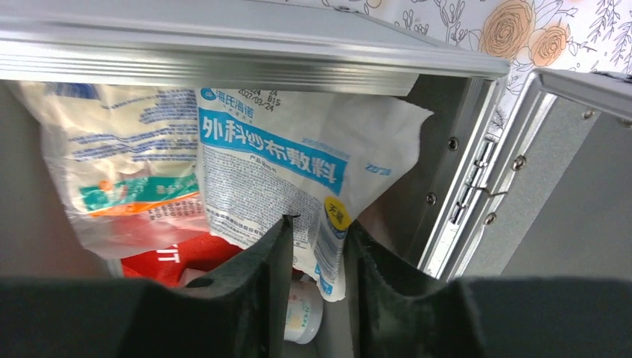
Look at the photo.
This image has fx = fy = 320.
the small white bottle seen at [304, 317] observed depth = 23 centimeters.
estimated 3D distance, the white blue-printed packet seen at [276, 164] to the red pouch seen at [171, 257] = 12 centimeters.
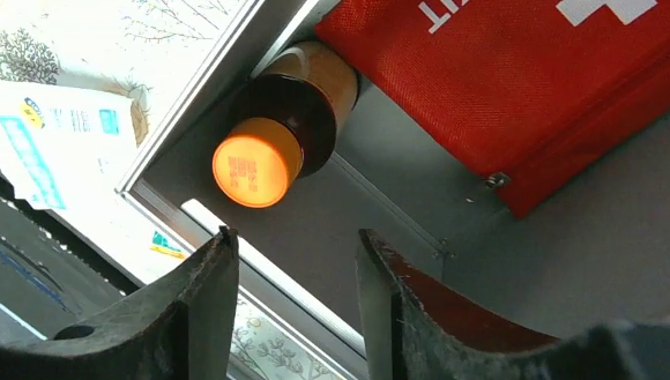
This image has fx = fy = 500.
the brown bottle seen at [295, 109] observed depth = 19 centimeters.
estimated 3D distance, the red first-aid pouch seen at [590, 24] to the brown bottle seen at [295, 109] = 12 centimeters.
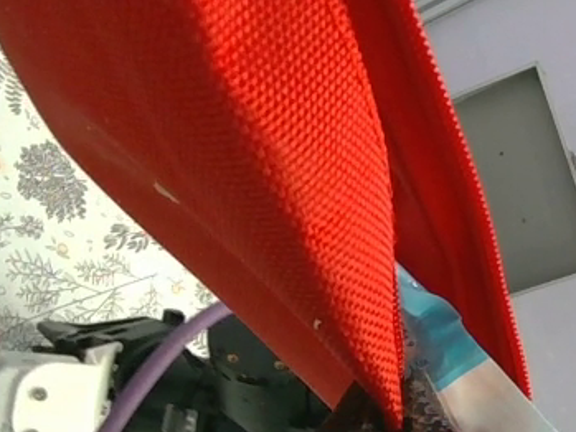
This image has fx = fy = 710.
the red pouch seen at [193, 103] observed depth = 9 centimeters.
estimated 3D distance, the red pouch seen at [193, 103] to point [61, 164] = 52 centimeters.
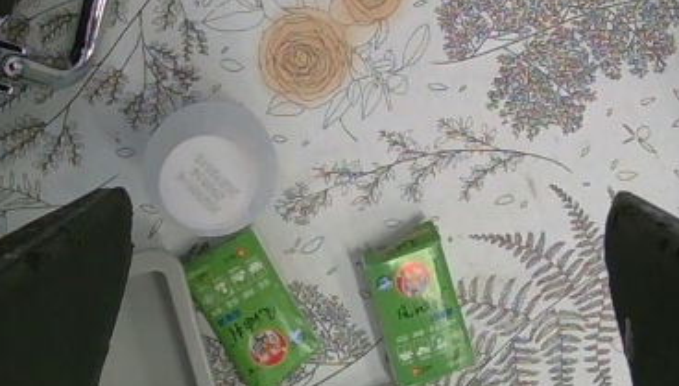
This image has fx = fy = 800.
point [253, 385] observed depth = 33 centimeters.
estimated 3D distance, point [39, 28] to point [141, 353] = 14 centimeters.
